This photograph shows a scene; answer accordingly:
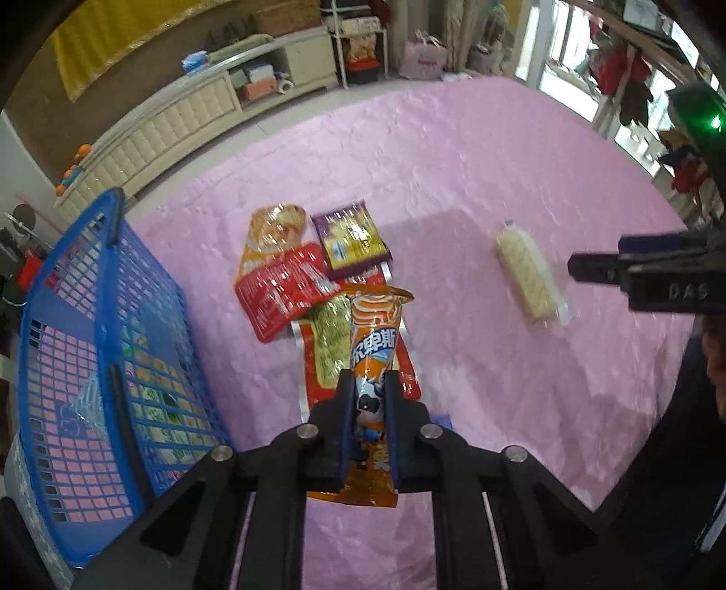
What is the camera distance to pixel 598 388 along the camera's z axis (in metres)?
0.172

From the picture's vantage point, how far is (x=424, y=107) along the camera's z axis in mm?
347

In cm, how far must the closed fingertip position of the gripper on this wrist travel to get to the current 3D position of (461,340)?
10.2

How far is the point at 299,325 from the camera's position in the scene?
0.208m

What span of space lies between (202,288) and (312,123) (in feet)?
0.936

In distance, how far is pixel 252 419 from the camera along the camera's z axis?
0.616 feet

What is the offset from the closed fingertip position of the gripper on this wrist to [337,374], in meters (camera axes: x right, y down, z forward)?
(-0.021, 0.012, 0.056)

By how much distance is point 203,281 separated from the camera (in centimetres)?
24.1

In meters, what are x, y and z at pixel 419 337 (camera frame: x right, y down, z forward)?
(0.038, 0.024, 0.206)

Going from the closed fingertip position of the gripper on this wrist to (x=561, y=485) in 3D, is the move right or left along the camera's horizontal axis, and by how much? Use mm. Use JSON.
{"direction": "right", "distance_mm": 50}

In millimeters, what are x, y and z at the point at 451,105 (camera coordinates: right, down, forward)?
(135, -323, 349)

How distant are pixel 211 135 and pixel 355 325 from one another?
4.917 feet

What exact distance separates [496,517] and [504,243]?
223mm

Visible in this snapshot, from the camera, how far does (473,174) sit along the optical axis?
0.275 meters

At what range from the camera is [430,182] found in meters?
0.272

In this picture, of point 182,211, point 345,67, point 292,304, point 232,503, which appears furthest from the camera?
point 345,67

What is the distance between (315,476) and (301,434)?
1.5 cm

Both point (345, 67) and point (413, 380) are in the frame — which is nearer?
point (413, 380)

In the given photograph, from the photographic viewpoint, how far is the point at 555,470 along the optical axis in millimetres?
152

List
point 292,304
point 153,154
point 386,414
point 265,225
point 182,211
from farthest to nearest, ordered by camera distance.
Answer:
point 153,154 > point 182,211 > point 265,225 > point 292,304 > point 386,414

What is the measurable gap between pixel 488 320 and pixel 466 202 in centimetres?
12.7

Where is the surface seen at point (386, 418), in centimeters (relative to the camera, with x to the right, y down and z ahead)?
(0.7, 3.9, 9.2)

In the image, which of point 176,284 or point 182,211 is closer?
point 176,284

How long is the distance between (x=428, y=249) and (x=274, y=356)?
0.157 m

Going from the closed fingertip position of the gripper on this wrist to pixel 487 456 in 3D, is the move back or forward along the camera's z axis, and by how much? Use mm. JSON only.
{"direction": "back", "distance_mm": 63}

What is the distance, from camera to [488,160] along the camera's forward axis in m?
0.286

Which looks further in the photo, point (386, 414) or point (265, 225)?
point (265, 225)
